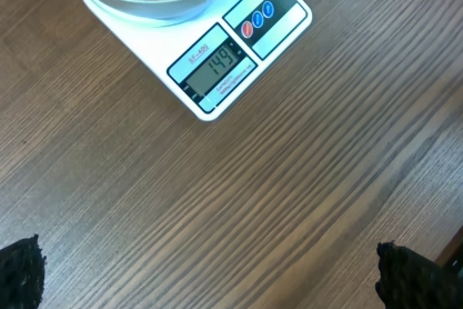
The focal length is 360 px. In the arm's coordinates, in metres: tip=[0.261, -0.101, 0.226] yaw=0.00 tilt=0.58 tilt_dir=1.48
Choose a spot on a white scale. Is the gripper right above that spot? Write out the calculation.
White scale: at (209, 53)
Going straight down, the gripper lands at: (201, 200)
Offset right in the image ≈ 0.004 m
Offset up in the image ≈ 0.133 m
Image right, in the arm's axes = (cos(yaw), sin(yaw)) = (cos(0.00), sin(0.00)) = (1.000, 0.000)
Image up, in the arm's axes = (-sin(yaw), cos(yaw)) = (0.000, 1.000)
Move = offset right × image right + offset up × image up = 0.004 × (1.000, 0.000) + 0.133 × (0.000, 1.000) = (0.004, 0.133) m
Goal = tip + move = (0.261, -0.101) + (0.004, 0.133) = (0.265, 0.032) m
Distance to move = √(0.004² + 0.133²) = 0.133 m
Lined up (within 0.02 m)? 0.133 ≥ 0.02, so no
